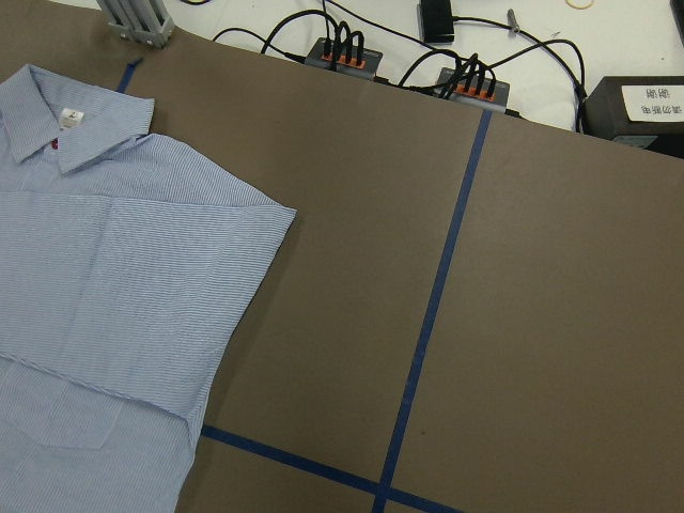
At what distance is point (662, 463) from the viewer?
430mm

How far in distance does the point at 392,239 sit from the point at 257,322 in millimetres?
157

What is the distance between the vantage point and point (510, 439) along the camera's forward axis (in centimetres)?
43.9

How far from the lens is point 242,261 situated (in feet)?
1.587

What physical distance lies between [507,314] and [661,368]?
14.6cm

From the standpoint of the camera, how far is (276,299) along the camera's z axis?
482 mm

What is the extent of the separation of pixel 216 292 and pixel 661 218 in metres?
0.450

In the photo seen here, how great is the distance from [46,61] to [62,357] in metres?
0.350

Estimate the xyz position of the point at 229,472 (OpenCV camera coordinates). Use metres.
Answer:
(-0.100, 0.191, 0.434)

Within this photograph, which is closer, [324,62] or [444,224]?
[444,224]

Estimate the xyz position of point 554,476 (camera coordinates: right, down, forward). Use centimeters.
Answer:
(18.3, 19.3, 42.9)

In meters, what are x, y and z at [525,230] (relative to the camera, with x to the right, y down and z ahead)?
(0.183, -0.025, 0.498)

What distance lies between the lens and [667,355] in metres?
0.458

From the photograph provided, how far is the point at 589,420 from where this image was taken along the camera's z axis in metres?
0.442

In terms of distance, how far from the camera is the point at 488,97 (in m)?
0.628

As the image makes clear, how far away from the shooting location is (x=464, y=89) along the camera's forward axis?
2.071 feet

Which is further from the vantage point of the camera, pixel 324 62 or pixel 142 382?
pixel 324 62

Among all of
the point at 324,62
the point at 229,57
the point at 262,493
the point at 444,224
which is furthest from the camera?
the point at 324,62

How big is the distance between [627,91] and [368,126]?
31.8 cm

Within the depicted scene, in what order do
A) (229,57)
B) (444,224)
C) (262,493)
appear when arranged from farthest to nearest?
(229,57)
(444,224)
(262,493)

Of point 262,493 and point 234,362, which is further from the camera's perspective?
point 234,362

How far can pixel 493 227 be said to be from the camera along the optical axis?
19.68 inches

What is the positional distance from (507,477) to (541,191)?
27.8 centimetres
